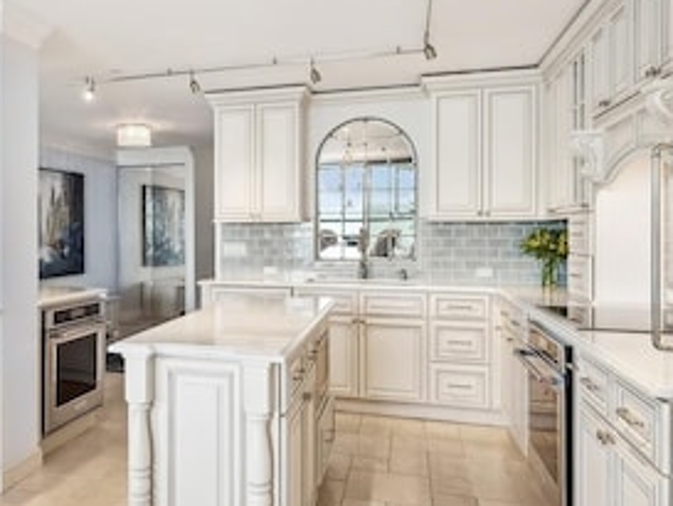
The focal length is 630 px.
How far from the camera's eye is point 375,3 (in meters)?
3.43

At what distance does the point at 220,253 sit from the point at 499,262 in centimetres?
230

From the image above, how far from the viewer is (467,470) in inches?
158

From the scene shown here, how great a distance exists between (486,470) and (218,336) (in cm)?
231

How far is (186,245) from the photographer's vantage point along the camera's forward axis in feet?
28.6

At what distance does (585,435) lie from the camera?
2758 mm

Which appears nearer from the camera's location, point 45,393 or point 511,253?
point 45,393

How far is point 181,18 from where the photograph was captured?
11.2 ft

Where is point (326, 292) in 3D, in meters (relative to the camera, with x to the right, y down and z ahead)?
(-0.12, 0.29, 4.92)

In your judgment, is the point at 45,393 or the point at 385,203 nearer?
the point at 45,393

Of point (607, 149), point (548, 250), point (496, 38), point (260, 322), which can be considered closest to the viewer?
point (260, 322)

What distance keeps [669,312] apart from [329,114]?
324 centimetres

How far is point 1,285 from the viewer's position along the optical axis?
307 centimetres

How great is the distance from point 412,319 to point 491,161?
134 cm

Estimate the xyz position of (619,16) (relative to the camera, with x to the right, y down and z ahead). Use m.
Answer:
(1.27, -1.12, 3.35)

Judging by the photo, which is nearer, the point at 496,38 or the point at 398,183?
the point at 496,38

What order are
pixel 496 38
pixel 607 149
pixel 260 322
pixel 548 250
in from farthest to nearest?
pixel 548 250
pixel 496 38
pixel 607 149
pixel 260 322

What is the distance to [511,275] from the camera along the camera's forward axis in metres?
5.51

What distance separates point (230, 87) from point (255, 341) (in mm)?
3434

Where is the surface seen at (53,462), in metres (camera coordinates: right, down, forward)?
(-1.71, 1.27, 3.56)

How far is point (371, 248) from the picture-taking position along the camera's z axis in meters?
5.67

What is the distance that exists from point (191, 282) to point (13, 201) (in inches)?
213

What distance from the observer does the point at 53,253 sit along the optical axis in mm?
7404
